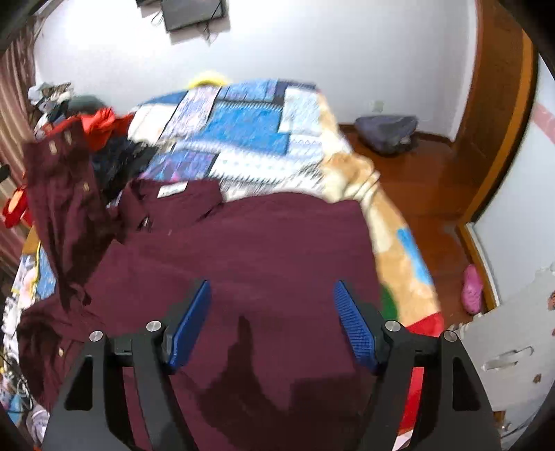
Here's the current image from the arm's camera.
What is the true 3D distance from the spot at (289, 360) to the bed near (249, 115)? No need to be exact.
Around 0.65 m
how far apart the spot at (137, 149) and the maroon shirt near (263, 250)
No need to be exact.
Around 0.54 m
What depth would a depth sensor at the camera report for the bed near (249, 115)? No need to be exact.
Around 0.59 m
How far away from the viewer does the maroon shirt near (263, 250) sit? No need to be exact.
Around 0.22 m
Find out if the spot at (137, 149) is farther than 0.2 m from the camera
Yes
